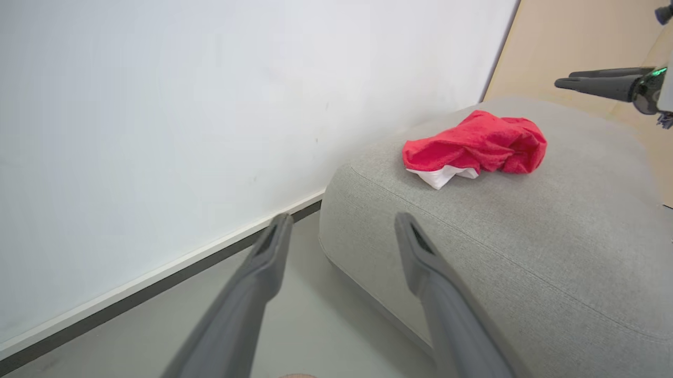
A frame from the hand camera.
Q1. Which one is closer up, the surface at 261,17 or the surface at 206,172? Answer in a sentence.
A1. That's the surface at 261,17.

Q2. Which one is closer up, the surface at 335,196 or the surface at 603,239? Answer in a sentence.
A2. That's the surface at 603,239.

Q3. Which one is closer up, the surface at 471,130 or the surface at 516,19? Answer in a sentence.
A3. That's the surface at 471,130.

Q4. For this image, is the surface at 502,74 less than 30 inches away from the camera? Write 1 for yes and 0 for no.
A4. 0

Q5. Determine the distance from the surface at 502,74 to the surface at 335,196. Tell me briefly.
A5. ~54.5 inches

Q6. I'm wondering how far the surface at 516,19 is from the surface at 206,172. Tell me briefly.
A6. Best guess: 61.5 inches.

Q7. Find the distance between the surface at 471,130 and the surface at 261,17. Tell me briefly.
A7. Around 16.6 inches.

